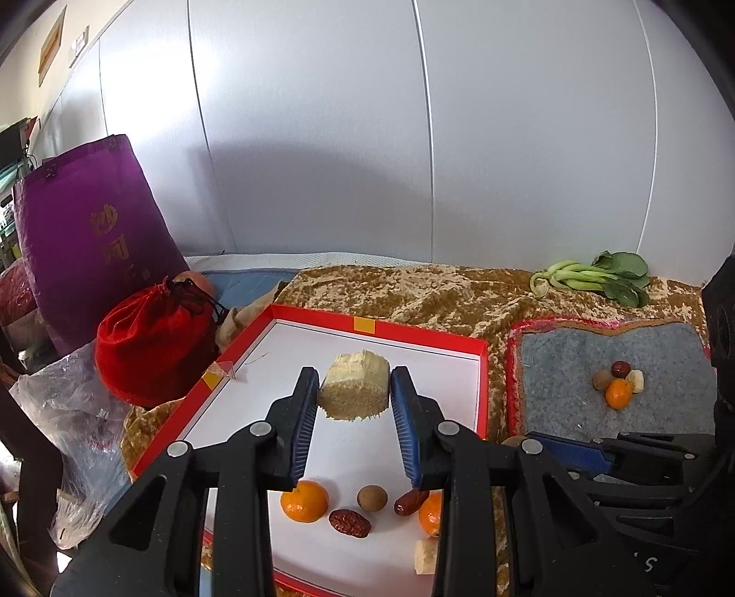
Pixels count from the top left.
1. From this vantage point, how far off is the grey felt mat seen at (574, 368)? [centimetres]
23.6 cm
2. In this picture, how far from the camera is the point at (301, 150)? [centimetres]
39.3 cm
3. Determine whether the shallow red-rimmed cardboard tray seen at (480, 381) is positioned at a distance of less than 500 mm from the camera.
Yes
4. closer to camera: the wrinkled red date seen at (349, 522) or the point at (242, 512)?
The point at (242, 512)
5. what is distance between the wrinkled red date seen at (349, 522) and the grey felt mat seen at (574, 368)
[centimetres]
27.3 cm
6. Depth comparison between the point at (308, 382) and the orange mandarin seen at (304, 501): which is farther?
The orange mandarin seen at (304, 501)
